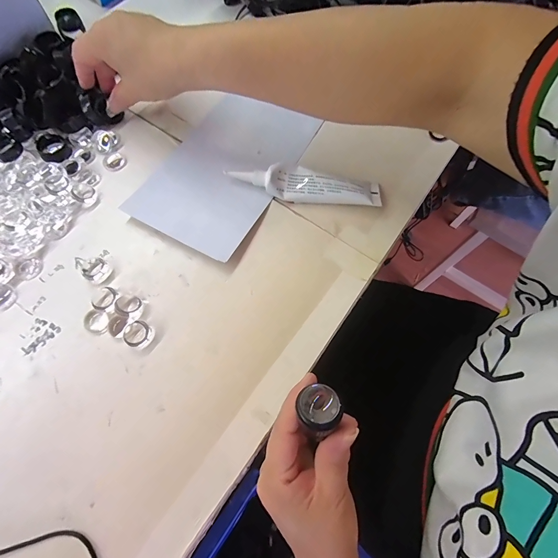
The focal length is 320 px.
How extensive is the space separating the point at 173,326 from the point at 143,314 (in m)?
0.029

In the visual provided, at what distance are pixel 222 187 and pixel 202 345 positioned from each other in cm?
15.0

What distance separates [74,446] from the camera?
23.3cm

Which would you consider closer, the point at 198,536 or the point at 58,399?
the point at 198,536

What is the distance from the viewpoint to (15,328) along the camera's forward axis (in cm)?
26.3

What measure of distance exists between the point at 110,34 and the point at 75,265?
0.199 meters

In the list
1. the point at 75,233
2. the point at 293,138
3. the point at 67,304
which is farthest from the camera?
the point at 293,138

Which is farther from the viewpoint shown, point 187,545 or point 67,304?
point 67,304

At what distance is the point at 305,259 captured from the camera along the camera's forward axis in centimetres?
29.2

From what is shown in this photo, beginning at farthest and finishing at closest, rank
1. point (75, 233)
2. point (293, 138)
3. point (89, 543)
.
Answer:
point (293, 138) > point (75, 233) > point (89, 543)

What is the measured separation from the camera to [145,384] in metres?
0.250

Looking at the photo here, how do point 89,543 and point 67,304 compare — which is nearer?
point 89,543

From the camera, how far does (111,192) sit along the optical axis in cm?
31.6

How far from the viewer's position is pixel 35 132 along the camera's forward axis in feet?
1.053

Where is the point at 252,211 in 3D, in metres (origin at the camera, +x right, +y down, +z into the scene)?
(-0.025, -0.064, 0.302)

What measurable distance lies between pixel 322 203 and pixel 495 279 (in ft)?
2.972

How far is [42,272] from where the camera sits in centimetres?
28.3

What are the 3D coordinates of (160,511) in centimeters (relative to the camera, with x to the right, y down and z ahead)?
(-8.1, 15.9, 21.9)

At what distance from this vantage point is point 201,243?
28.3 cm

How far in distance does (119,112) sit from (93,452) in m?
0.320

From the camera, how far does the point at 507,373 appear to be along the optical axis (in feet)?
0.817

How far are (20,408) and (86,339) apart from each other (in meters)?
0.065

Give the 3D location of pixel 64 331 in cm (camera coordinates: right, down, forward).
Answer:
(-17.7, 4.3, 26.3)
